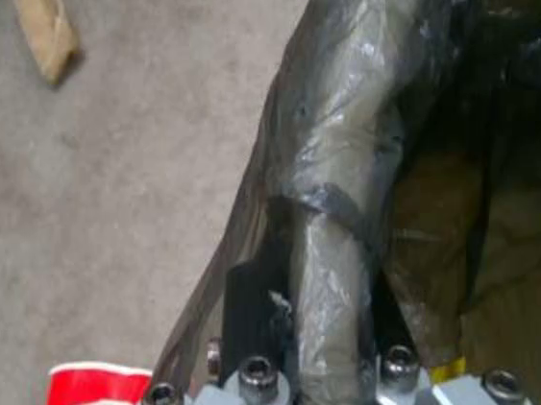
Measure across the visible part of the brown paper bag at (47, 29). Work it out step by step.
True span ≈ 8.0 cm
Opposite edges: (26, 39), (68, 21)
Span in the image = √((68 - 26)² + (39 - 21)²) = 46 px
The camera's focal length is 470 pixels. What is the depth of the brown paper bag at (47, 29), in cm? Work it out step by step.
Depth = focal length × true span / span in the image = 470 × 8.0 / 46 = 81.7 cm
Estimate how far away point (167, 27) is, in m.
0.84
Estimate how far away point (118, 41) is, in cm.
83.1
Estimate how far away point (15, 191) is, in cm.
67.6
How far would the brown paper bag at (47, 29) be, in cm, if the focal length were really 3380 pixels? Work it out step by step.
Depth = focal length × true span / span in the image = 3380 × 8.0 / 46 = 587.8 cm
